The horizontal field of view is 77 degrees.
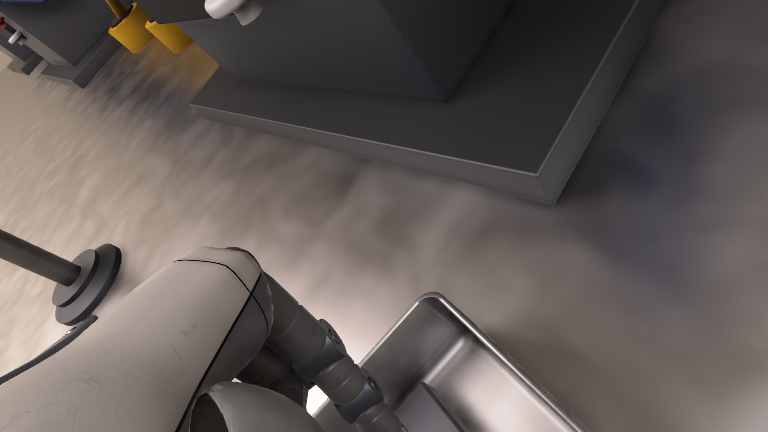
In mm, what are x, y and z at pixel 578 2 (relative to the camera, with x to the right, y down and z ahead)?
(124, -137, 311)

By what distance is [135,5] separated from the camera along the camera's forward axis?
1030 mm

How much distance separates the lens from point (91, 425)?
7.0cm

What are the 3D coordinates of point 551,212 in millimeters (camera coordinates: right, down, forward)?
(95, -2, 276)

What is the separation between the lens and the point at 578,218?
26.4 cm

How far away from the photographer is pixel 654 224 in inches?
9.44

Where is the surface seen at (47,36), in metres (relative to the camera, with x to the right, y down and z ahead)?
(-0.812, -0.433, 1.172)

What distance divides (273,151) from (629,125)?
1.085 ft

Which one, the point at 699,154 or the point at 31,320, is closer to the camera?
the point at 699,154

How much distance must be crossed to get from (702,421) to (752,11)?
227 millimetres

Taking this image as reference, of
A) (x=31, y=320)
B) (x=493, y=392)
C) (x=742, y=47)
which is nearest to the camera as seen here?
(x=493, y=392)

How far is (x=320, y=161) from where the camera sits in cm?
43.4

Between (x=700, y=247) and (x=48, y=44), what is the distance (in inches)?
55.87

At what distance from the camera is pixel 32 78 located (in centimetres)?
177.0

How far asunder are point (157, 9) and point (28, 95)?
1528 mm

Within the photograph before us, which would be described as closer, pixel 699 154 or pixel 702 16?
pixel 699 154

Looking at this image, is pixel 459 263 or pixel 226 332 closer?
pixel 226 332

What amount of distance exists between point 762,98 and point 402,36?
191 millimetres

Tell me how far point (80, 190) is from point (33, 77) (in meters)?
1.36

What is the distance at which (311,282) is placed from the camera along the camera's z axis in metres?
0.36

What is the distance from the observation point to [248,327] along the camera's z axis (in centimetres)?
11.6

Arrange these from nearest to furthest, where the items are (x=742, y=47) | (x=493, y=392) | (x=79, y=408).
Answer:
1. (x=79, y=408)
2. (x=493, y=392)
3. (x=742, y=47)

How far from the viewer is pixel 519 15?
337 mm
